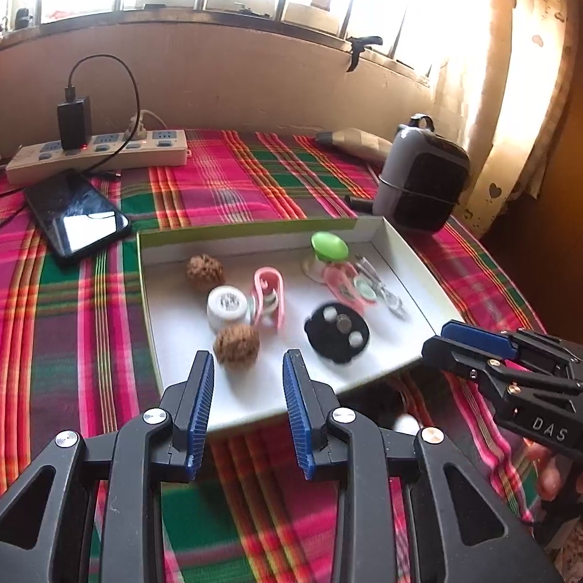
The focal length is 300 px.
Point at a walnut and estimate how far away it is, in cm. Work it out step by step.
Position in the image: (203, 270)
Edges: (196, 256), (213, 288)
Size in pixels = √((213 - 196)² + (288 - 256)²) = 36 px
Actual size ≈ 2.7 cm
Depth = focal length · actual size / size in pixels = 300 · 2.7 / 36 = 22.5 cm
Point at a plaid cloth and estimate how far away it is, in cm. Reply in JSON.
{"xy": [26, 348], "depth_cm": 16.4}
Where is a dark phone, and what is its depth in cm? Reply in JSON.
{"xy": [77, 218], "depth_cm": 24.7}
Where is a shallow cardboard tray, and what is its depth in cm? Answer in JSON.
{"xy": [246, 397], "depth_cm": 17.4}
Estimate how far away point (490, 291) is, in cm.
30.3
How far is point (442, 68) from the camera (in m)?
0.370
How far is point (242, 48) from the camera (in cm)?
39.4
